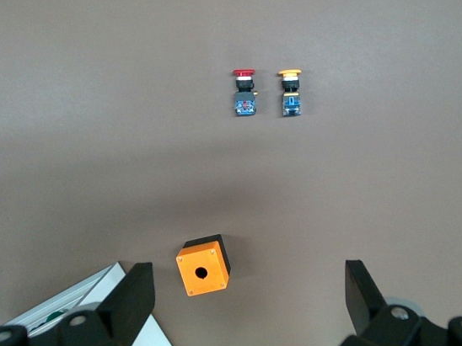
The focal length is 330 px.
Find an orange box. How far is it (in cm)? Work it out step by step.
Location: (202, 258)
Opposite edges: (196, 239), (211, 291)
Apparent size = sqrt((211 - 196)^2 + (291 - 239)^2) = 54 px
Physical size: about 9.8 cm
Depth = focal length * physical size / apparent size = 330 * 9.8 / 54 = 59.9 cm
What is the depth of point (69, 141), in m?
0.601
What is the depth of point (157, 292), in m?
0.644
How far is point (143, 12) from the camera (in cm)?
56.3
